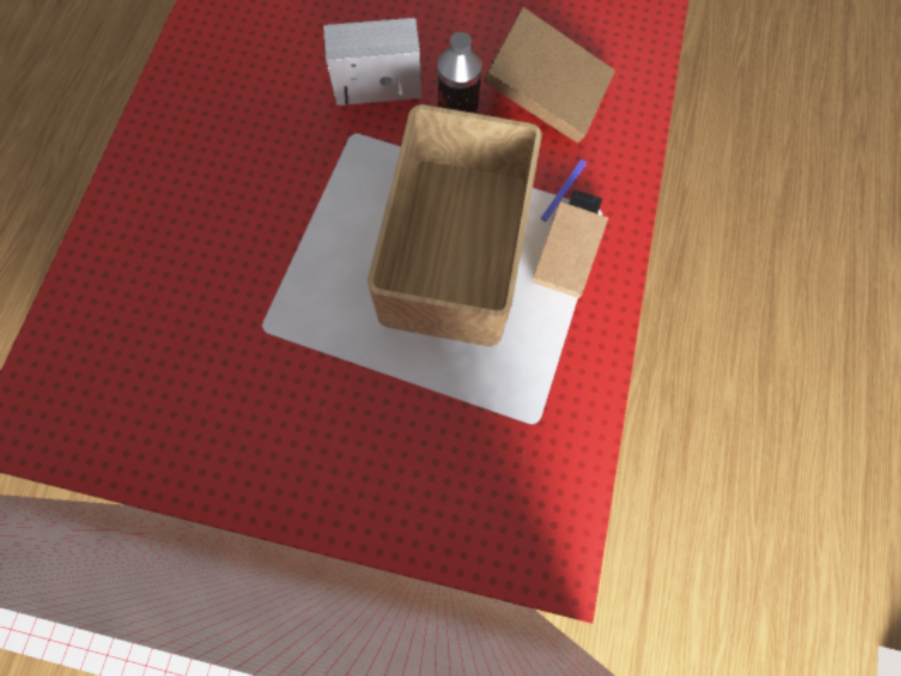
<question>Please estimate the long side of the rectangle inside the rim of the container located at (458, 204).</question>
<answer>27 centimeters</answer>
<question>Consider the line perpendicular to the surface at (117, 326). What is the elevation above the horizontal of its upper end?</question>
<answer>90 deg</answer>
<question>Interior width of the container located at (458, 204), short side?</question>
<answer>17 centimeters</answer>
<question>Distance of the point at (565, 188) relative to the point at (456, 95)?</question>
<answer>22 centimeters</answer>
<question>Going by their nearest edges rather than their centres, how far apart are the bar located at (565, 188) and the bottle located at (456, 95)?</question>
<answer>19 centimeters</answer>
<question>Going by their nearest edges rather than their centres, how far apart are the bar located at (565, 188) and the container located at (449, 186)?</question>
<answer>3 centimeters</answer>
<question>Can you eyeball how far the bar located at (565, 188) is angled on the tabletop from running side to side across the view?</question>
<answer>56 deg</answer>
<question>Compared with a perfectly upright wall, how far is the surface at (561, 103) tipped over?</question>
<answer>72 deg</answer>
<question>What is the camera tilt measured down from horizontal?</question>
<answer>73 deg</answer>
